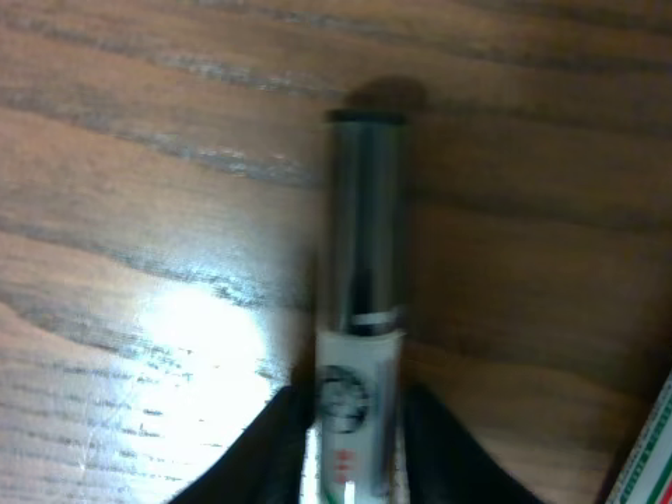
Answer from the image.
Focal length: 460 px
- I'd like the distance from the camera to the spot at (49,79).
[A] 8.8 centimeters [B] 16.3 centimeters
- [A]
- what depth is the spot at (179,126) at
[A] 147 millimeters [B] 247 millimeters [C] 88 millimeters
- [C]
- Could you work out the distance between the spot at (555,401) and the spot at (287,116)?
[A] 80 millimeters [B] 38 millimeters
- [A]
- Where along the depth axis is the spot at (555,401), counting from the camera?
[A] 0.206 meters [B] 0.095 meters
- [B]
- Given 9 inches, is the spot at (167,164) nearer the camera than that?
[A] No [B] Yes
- [B]
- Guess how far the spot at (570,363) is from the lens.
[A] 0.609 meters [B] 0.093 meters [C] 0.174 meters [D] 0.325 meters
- [B]
